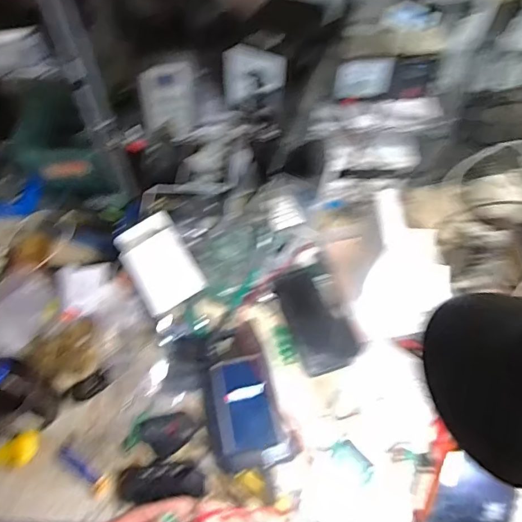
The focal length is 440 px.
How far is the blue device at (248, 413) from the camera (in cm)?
60.5
